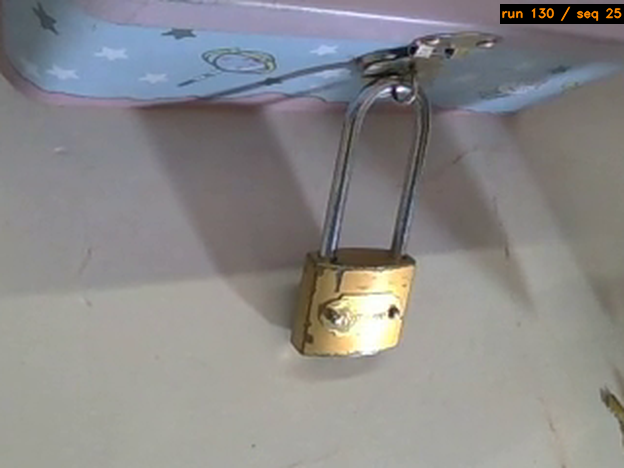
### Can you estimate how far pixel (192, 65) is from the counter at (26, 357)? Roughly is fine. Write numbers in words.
three inches

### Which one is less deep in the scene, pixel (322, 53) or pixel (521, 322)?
pixel (322, 53)

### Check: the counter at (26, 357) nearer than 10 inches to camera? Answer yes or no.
yes

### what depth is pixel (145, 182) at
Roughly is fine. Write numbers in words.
eight inches

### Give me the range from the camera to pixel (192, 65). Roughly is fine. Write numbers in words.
seven inches

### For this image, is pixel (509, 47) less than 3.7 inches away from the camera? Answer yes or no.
no

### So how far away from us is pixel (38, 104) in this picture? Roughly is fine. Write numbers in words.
seven inches

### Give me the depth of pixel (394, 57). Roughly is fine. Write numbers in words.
seven inches

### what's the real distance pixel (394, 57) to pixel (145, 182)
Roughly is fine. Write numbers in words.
three inches

